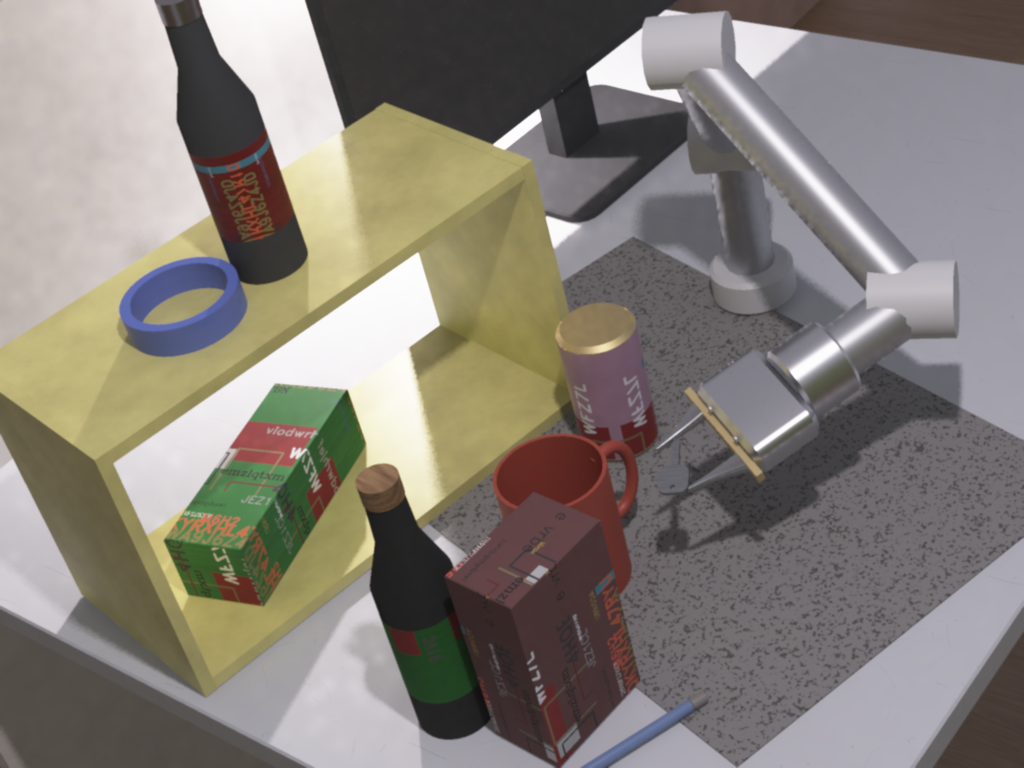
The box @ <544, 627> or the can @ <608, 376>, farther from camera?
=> the can
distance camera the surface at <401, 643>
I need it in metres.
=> 1.28 meters
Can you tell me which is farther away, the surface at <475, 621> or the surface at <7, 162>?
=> the surface at <7, 162>
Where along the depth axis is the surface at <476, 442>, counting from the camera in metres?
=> 1.57 meters
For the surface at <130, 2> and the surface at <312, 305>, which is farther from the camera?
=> the surface at <130, 2>
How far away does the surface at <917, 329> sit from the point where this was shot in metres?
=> 1.35 meters
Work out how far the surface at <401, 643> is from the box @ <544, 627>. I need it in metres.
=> 0.11 meters
